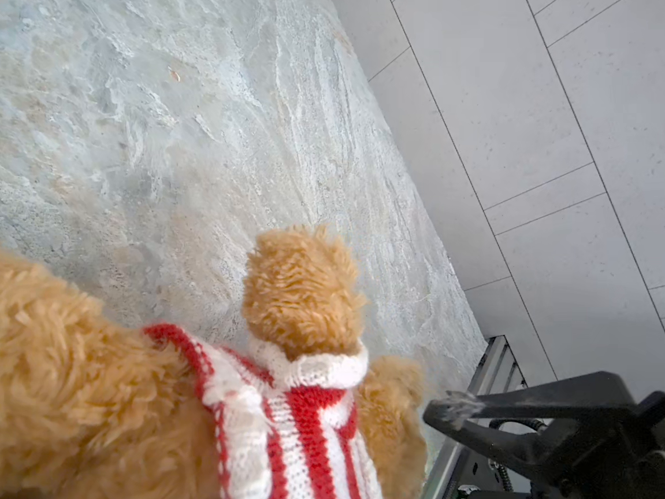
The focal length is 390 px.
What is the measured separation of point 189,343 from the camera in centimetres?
10.9

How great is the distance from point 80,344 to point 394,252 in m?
0.422

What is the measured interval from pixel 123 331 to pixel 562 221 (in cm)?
60.7

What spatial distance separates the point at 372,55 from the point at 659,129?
34.1cm

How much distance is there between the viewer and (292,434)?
103 mm

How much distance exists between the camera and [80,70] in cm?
23.7

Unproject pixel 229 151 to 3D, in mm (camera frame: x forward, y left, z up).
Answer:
(324, 88, 75)

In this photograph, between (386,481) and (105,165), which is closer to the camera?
(386,481)

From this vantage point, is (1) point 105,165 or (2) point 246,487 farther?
(1) point 105,165

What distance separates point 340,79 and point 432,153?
0.188 meters

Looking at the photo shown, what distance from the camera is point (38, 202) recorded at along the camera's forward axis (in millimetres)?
187

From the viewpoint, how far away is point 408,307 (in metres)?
0.474

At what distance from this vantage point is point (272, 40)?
43.5 cm

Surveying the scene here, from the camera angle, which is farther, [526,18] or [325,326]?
[526,18]

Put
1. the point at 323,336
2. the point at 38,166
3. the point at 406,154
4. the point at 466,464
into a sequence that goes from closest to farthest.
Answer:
the point at 323,336 < the point at 38,166 < the point at 466,464 < the point at 406,154

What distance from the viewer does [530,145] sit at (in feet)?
1.946

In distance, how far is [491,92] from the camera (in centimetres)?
59.5

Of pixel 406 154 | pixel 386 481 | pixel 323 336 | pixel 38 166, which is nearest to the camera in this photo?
pixel 323 336

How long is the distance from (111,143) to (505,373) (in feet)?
1.961

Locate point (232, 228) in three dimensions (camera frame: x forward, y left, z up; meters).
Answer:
(0.296, 0.079, 0.014)

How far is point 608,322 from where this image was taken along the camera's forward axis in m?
0.607

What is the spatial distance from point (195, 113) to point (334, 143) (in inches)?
7.42

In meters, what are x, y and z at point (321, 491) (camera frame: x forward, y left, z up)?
(0.100, 0.003, -0.061)
